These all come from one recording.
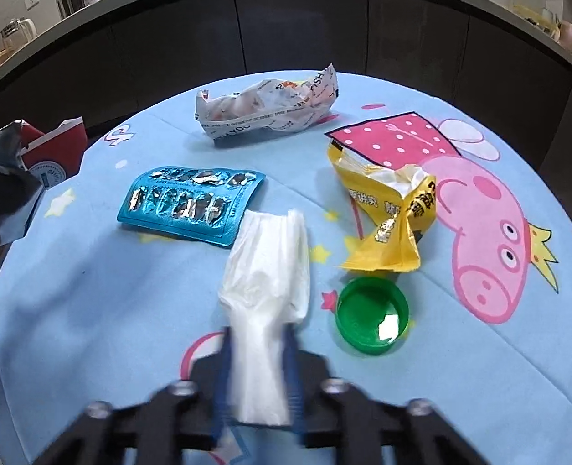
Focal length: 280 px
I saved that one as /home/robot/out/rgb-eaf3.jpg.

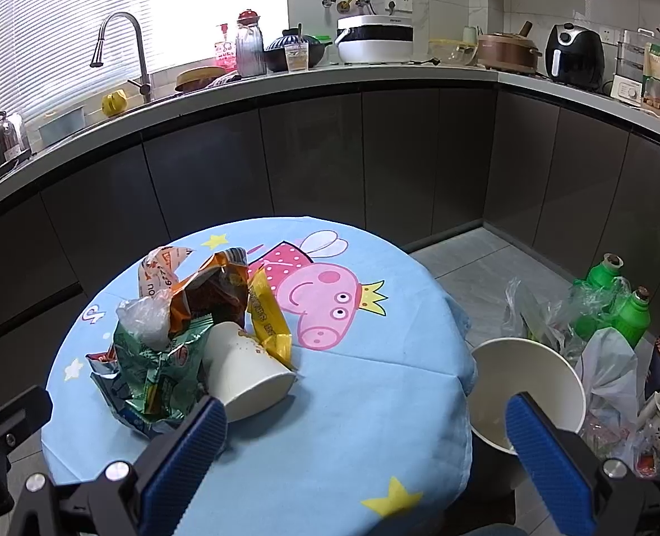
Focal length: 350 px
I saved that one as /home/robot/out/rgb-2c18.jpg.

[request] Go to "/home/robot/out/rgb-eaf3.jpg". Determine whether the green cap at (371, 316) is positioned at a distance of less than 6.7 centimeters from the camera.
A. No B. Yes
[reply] A.
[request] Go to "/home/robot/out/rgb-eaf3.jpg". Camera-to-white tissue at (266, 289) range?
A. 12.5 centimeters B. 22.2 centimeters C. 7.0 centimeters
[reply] A.
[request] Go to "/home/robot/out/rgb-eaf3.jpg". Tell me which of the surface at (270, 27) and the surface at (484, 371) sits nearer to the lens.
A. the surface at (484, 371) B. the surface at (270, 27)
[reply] A.
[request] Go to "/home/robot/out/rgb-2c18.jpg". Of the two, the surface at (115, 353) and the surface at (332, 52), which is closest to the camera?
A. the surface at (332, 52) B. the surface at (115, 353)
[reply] B.
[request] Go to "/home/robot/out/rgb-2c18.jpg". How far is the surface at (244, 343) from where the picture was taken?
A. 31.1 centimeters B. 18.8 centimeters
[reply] A.
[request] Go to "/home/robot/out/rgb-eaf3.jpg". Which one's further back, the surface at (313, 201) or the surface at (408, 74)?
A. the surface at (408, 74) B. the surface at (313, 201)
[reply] A.
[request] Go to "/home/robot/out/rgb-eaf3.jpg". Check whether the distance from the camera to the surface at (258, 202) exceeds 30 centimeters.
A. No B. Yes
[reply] A.
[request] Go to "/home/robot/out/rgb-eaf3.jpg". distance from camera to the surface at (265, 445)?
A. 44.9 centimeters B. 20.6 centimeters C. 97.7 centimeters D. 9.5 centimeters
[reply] D.
